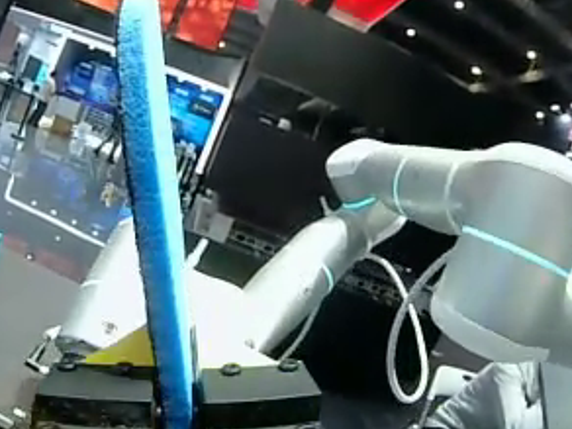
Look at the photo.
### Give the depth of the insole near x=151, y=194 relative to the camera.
Depth: 0.08 m.

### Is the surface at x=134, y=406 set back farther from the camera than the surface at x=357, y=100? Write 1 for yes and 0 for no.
0

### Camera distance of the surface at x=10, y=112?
Approximately 5.25 m.

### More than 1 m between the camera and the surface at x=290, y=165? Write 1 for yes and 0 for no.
1

